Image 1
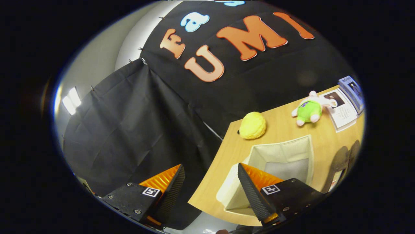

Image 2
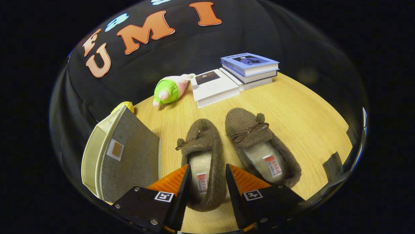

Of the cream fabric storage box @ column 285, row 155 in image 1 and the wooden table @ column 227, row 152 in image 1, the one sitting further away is the wooden table.
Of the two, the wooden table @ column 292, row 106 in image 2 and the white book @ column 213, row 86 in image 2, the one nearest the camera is the wooden table.
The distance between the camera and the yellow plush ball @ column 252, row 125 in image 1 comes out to 52.0 cm.
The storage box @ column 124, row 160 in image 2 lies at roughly 14.6 cm from the camera.
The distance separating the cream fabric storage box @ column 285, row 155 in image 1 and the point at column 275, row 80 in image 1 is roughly 54.6 cm.
